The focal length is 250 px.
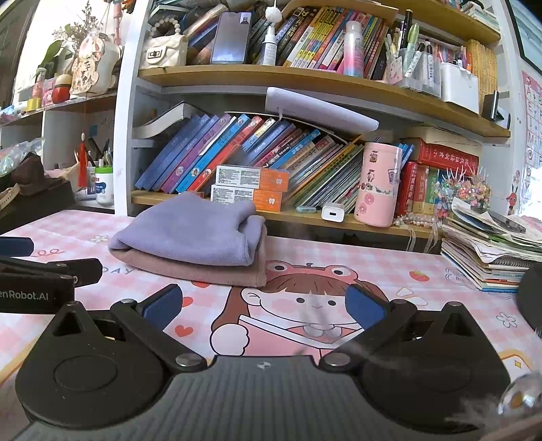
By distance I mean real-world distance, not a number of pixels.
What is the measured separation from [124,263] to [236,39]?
48.6 cm

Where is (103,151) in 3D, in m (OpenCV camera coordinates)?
(-0.527, -0.248, 0.697)

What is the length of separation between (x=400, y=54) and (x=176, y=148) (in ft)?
1.791

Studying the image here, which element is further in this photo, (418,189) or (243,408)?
(418,189)

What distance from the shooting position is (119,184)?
497 mm

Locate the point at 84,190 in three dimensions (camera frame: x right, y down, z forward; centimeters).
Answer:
(-54.2, -10.8, 62.9)

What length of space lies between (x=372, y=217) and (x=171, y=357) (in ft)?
1.578

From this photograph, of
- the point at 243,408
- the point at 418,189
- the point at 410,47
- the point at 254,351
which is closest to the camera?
the point at 243,408

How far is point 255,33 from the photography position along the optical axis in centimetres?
43.8

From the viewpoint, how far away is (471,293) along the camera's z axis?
293mm

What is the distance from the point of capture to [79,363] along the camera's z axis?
0.135ft

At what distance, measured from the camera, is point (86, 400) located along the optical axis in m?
0.032

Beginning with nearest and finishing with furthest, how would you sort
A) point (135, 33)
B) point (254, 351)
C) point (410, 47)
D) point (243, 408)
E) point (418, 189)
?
1. point (243, 408)
2. point (254, 351)
3. point (410, 47)
4. point (135, 33)
5. point (418, 189)

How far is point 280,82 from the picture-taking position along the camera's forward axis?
1.584 feet

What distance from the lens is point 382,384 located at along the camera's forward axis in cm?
4.2

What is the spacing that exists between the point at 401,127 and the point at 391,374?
0.672m

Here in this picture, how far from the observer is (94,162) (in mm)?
664

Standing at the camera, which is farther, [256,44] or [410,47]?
[256,44]

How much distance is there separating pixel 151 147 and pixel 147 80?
0.170 metres

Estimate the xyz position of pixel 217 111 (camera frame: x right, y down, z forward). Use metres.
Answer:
(-0.113, -0.290, 0.591)

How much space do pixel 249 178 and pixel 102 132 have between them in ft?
2.260

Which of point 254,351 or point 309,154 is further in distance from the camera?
point 309,154

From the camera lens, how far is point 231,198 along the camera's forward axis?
51.1cm
